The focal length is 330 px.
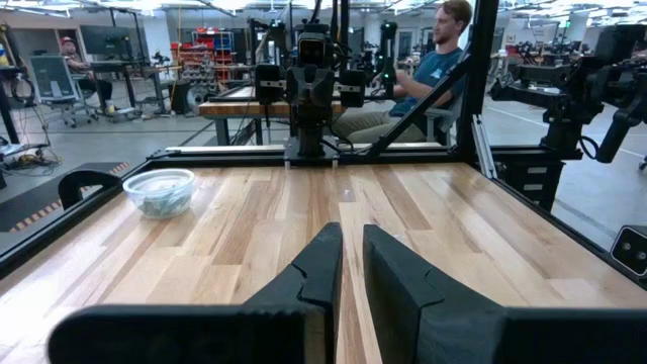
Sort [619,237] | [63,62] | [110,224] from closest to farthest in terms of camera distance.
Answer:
[619,237]
[110,224]
[63,62]

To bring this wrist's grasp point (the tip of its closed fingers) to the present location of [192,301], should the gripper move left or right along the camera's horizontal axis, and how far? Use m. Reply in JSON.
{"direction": "left", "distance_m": 0.154}

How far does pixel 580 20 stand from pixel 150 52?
552.0 centimetres

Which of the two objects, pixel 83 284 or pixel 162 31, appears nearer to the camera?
pixel 83 284

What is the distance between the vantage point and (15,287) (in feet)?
1.226

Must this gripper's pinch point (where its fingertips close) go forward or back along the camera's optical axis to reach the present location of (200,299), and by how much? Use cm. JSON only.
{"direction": "forward", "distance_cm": 24.5}

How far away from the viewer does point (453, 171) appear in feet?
2.392

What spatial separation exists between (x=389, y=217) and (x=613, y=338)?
0.495 meters

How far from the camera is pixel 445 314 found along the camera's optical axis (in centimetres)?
5.4

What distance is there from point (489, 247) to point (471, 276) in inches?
3.13

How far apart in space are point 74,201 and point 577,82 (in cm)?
107.8

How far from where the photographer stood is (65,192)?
60.6 centimetres

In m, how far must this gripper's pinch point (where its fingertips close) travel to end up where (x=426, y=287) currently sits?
0.045

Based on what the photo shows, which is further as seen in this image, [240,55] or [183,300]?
[240,55]

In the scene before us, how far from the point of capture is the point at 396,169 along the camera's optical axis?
2.447 ft

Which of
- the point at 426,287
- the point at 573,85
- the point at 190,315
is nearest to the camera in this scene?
the point at 190,315

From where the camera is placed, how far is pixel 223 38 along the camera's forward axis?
420.5 centimetres

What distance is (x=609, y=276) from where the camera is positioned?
386 millimetres

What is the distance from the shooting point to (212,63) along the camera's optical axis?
166.38 inches

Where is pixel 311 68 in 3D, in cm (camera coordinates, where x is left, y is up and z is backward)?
(2.5, 20.5, -57.4)

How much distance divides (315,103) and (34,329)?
450 millimetres

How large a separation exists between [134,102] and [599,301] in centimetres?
535.1

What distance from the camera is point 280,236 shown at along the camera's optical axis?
0.478 meters

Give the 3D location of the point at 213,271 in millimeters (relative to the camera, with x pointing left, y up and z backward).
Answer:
(138, -107, -402)

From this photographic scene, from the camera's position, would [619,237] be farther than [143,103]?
No

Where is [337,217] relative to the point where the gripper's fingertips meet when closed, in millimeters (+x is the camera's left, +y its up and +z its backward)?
(-8, -34, -420)

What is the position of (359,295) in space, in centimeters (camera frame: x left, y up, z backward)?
(-3.7, -12.2, -36.0)
